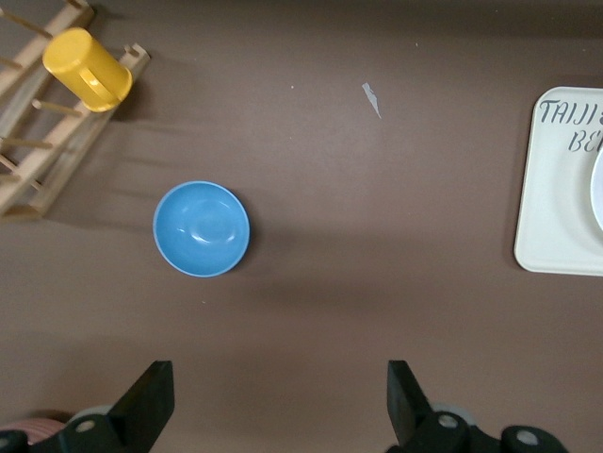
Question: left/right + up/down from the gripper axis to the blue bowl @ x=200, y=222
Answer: Left 0.145 m; up 0.041 m

